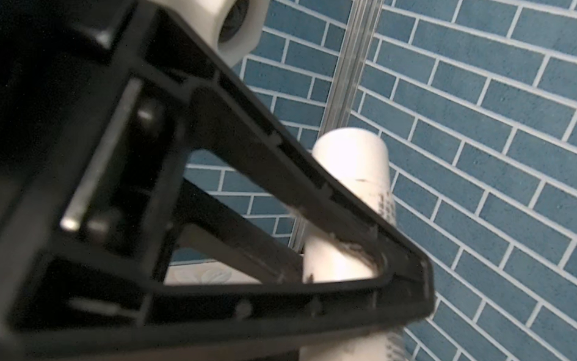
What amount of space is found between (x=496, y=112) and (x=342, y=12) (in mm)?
306

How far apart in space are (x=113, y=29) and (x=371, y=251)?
62mm

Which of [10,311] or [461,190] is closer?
[10,311]

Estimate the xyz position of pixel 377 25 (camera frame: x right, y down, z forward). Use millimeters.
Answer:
(153, -235, 704)

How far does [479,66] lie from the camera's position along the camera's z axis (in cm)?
54.0

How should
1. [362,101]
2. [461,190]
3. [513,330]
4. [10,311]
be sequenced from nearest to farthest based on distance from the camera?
1. [10,311]
2. [513,330]
3. [461,190]
4. [362,101]

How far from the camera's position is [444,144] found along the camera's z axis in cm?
57.8

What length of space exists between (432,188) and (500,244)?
13.0 centimetres

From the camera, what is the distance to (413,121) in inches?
24.68

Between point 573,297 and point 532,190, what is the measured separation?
0.127 m

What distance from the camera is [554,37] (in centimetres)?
46.0

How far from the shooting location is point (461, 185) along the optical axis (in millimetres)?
549

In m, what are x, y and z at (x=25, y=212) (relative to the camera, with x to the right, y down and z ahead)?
(-0.031, 0.004, 0.056)

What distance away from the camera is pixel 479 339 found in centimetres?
51.0

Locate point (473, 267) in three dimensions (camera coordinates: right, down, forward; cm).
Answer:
(25.4, 11.2, 52.4)

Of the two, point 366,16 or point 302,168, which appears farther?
point 366,16

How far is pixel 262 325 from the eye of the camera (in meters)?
0.068

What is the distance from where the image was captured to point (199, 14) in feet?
0.447

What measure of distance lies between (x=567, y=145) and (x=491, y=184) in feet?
0.332

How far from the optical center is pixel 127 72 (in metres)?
0.074

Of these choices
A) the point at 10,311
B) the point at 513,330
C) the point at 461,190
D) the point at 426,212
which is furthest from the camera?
the point at 426,212

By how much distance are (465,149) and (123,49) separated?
0.544m

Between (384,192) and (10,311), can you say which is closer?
(10,311)
